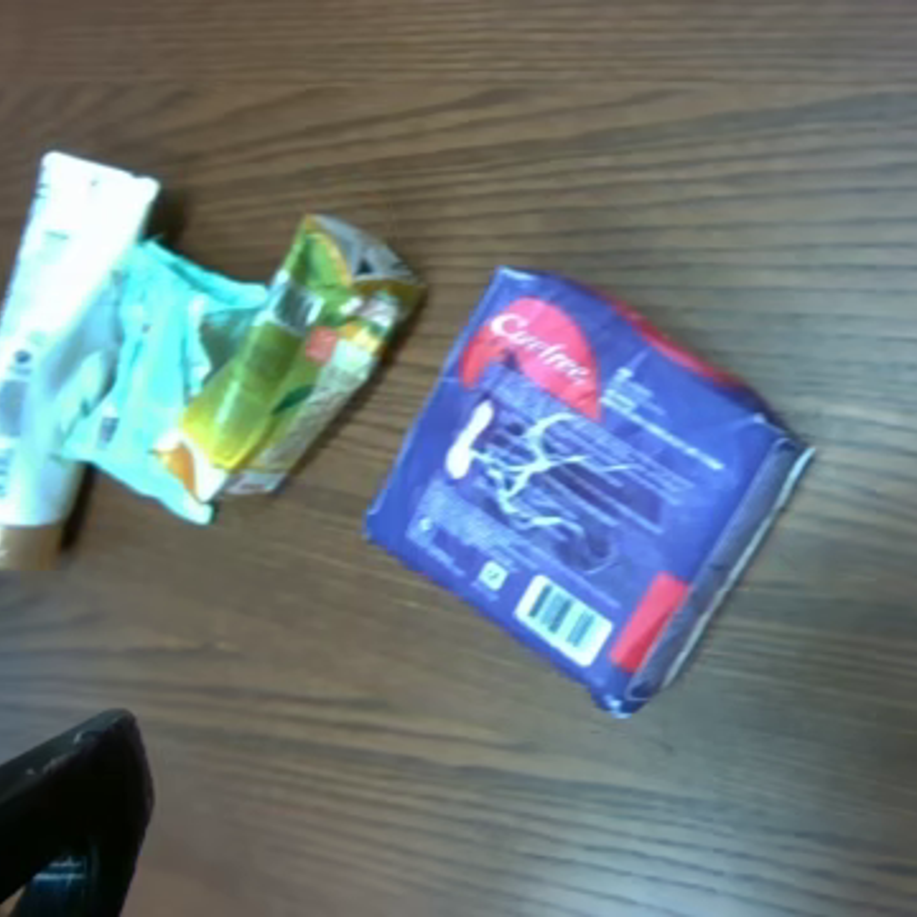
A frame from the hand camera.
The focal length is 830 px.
Operator: To put the purple packet at pixel column 597, row 469 at the image centre by sliding the object itself, should it move left or right?
[a] left
[b] right
Robot: [a]
Operator: In pixel coordinates with the origin at the top-left and y increasing downward, which has the smaller y value: the barcode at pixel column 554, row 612 or the purple packet at pixel column 597, row 469?
[a] the purple packet
[b] the barcode
Robot: [a]
Operator: Would a line sliding down from the top of the photo reach the barcode before the purple packet at pixel column 597, row 469?
[a] no
[b] yes
Robot: [a]
